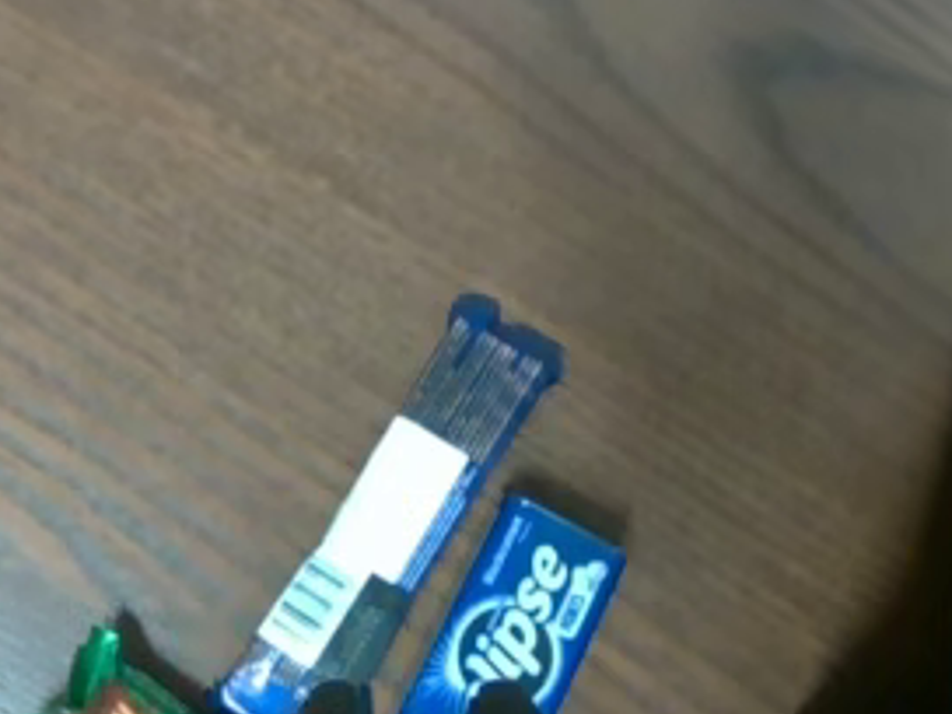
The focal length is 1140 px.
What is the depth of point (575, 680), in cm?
33.4
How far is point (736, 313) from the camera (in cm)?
36.4
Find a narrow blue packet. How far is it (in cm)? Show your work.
Pixel: (547, 568)
Edges: (448, 619), (570, 681)
Size in pixels = √((570 − 448)² + (681 − 619)²) = 137 px
True size ≈ 3.8 cm
Depth = focal length × true size ÷ size in pixels = 1140 × 3.8 ÷ 137 = 31.6 cm
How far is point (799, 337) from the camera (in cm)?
36.5
